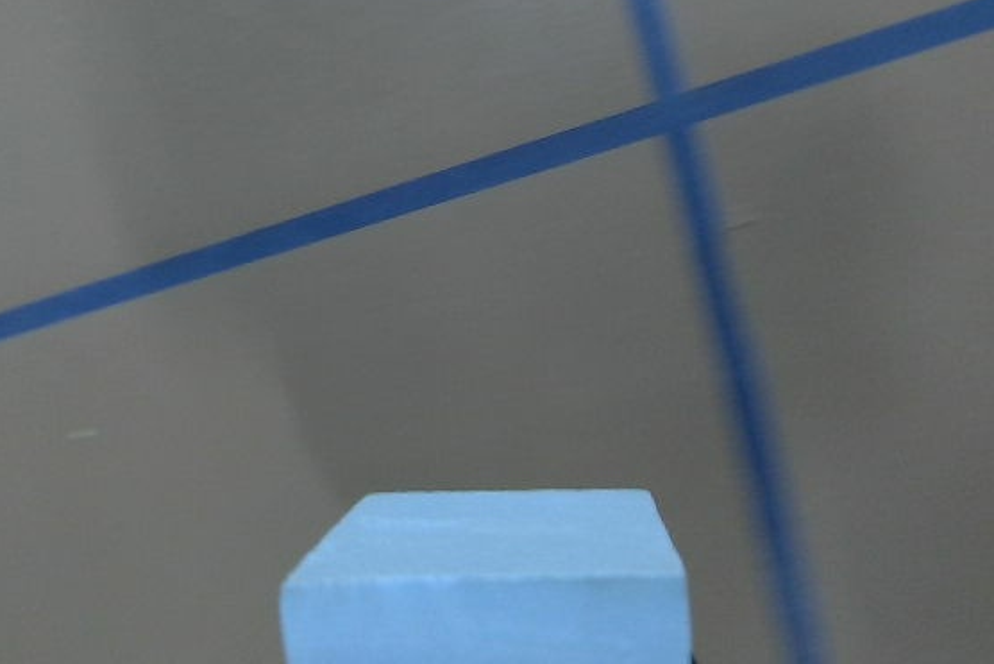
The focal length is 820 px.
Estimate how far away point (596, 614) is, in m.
0.12
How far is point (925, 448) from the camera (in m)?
0.23
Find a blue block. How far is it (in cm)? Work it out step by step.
Position in the image: (440, 575)
Edge pixels: (288, 577), (683, 577)
Apparent size = 683 - 288 = 395 px
Real size ≈ 5.7 cm
Distance = focal length × real size / apparent size = 820 × 5.7 / 395 = 11.8 cm
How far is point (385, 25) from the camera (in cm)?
27.2
